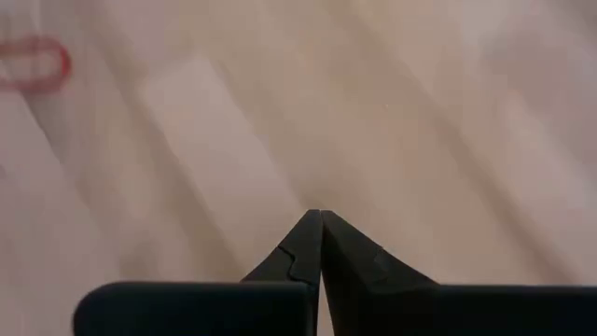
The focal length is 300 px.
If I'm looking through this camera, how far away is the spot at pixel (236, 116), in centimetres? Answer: Approx. 16.6 centimetres
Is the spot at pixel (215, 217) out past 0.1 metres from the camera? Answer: Yes
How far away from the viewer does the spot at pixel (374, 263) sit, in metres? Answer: Approx. 0.066 metres
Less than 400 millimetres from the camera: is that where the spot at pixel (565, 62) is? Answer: Yes
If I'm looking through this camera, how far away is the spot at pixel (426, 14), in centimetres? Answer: Approx. 18.5 centimetres
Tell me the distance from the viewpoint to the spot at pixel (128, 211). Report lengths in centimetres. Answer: Approx. 15.3 centimetres
